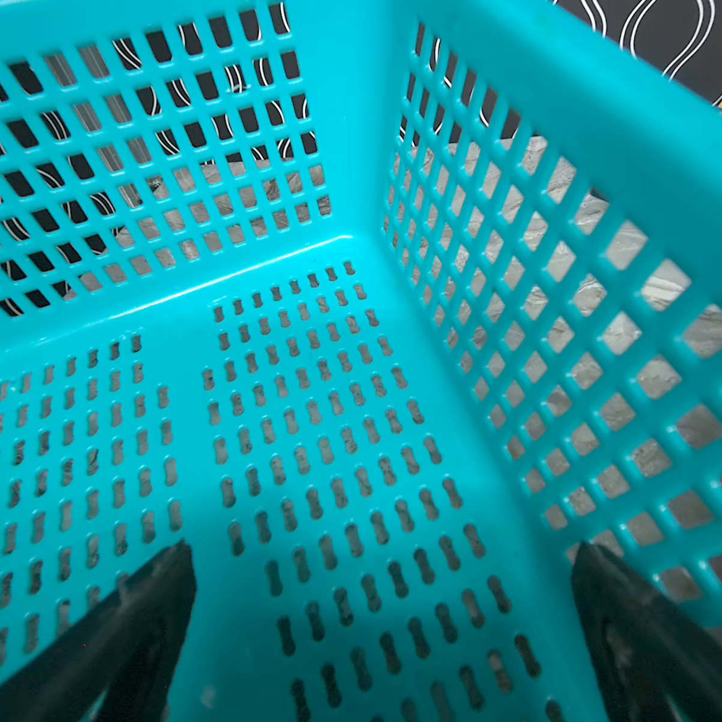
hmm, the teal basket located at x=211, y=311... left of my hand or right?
left
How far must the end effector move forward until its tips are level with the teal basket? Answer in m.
0.123 m
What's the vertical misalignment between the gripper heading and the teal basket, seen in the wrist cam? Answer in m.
up: 0.010 m
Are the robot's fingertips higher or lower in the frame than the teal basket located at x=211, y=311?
lower
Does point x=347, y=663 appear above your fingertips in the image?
no
